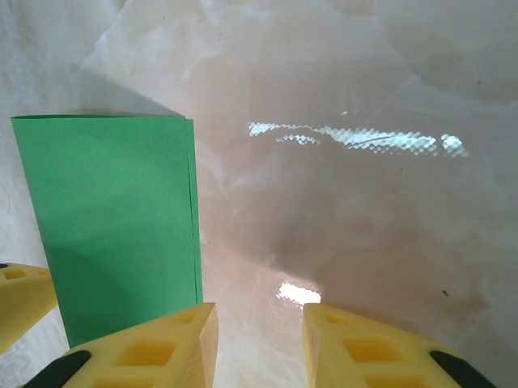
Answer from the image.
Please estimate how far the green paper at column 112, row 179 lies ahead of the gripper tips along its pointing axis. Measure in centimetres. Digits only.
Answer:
3.6
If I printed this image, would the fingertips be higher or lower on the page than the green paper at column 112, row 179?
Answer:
lower
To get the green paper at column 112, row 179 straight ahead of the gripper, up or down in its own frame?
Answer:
up
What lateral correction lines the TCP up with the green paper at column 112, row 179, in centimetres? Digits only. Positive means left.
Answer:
+5.3
